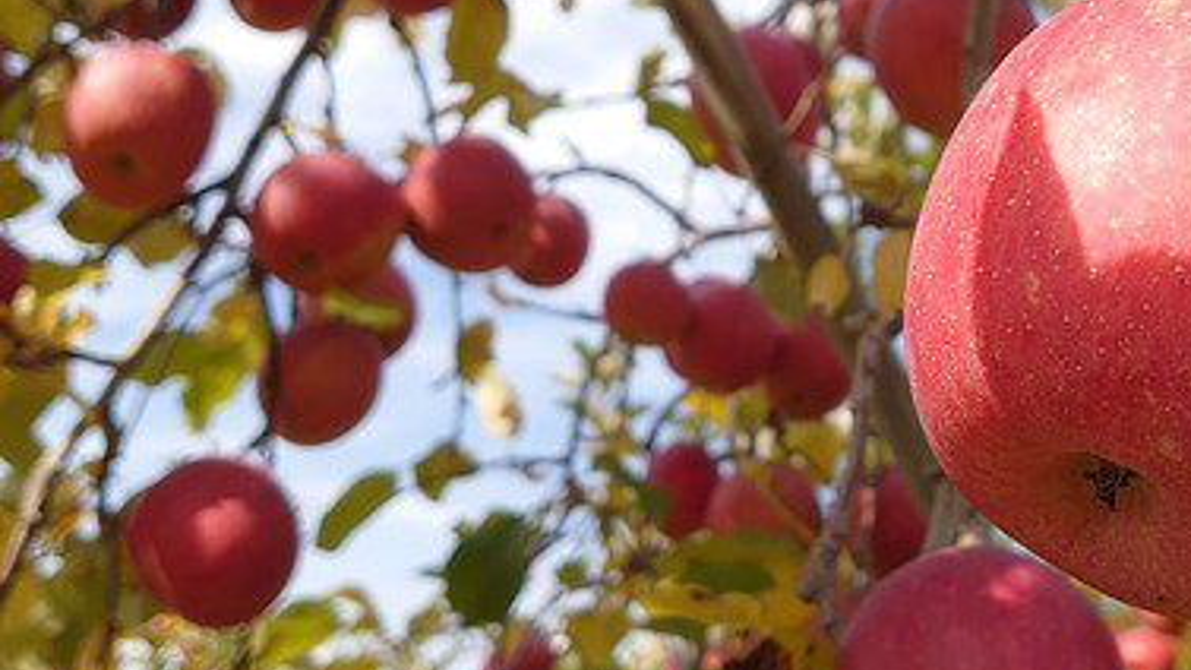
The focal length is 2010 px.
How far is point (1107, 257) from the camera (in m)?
0.557
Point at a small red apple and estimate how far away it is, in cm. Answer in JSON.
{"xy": [213, 542], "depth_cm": 94.8}
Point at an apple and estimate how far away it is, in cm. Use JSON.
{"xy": [933, 42], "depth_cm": 93.9}
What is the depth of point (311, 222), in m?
0.983
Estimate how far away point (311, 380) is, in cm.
102.5
